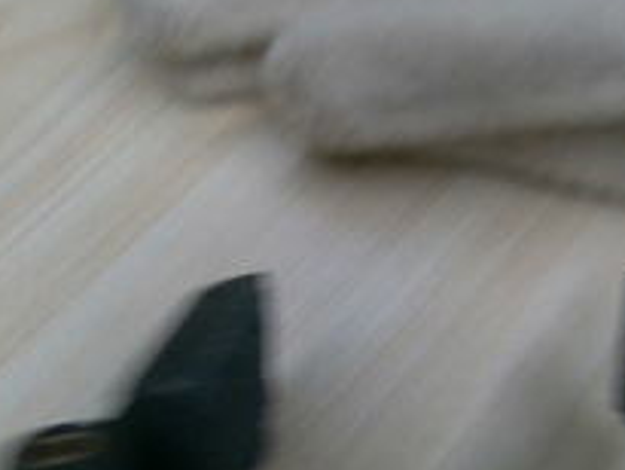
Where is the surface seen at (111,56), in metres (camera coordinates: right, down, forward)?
(-0.044, -0.039, 0.155)

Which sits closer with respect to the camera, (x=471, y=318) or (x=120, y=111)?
(x=471, y=318)

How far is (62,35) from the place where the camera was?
0.159 m

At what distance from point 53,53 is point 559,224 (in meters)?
0.116

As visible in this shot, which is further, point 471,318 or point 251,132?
point 251,132

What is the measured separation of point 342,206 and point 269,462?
0.051 meters

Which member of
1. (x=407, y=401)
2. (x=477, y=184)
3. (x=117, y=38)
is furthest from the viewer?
(x=117, y=38)

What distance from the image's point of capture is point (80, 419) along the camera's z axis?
0.115 meters

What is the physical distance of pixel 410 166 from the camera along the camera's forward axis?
0.441 ft

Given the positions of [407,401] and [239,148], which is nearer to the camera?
[407,401]

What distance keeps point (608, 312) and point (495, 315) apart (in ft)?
0.069

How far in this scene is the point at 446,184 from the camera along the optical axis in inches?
5.18

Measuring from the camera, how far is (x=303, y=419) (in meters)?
0.111

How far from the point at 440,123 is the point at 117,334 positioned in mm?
71

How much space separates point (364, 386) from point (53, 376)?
0.054m

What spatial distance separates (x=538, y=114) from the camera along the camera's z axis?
120 mm

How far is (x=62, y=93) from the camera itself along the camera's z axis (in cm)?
15.1

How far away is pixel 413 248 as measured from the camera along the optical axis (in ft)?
0.411

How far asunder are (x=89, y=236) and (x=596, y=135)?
0.099m

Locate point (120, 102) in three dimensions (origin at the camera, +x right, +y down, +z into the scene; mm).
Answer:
(-40, -28, 148)

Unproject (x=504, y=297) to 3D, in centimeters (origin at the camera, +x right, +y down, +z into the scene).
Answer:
(3.6, 1.2, 11.9)

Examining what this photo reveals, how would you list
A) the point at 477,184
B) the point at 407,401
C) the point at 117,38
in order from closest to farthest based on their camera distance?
the point at 407,401 → the point at 477,184 → the point at 117,38

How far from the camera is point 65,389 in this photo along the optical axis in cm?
11.8
